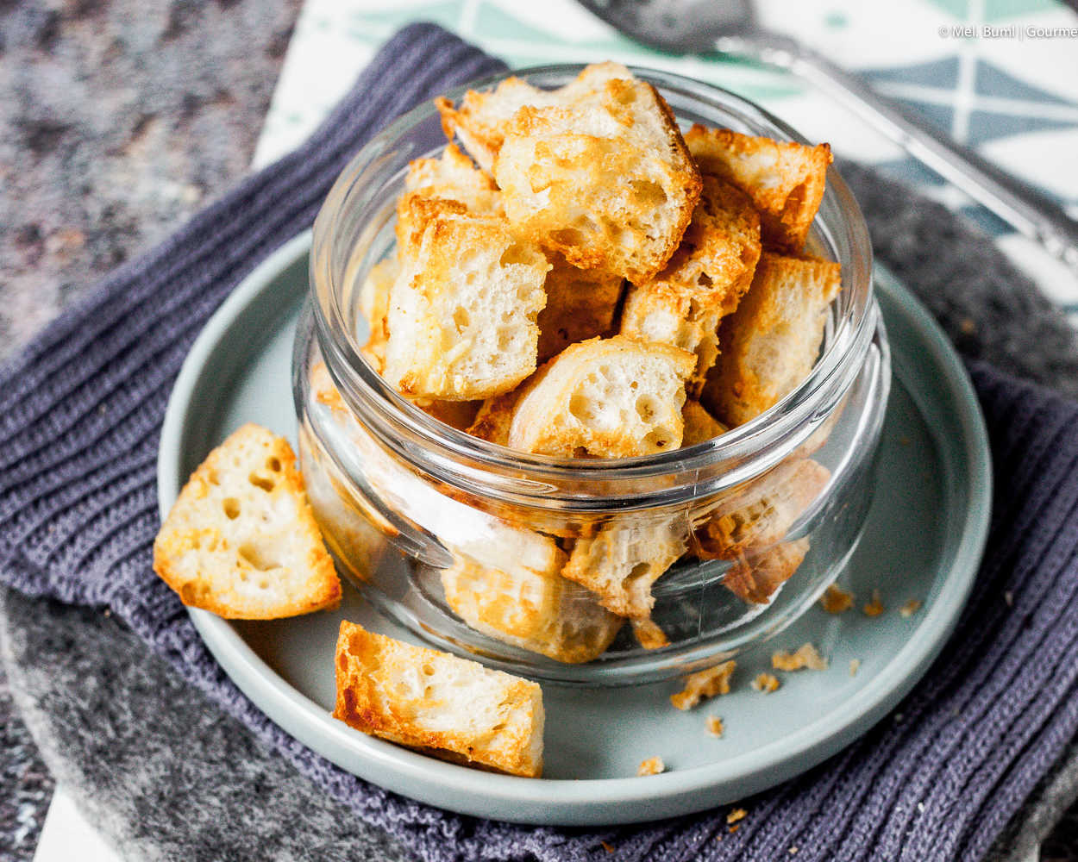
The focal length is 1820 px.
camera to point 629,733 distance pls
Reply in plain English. The distance from the camera to point 629,733 is 32.9 cm.
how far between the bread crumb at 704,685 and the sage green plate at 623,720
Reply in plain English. The segment joining the bread crumb at 704,685 and the sage green plate at 623,720 has a length of 1.6 cm.
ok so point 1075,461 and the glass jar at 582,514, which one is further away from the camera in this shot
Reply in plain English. Of the two, point 1075,461 and the glass jar at 582,514, the farther is point 1075,461.
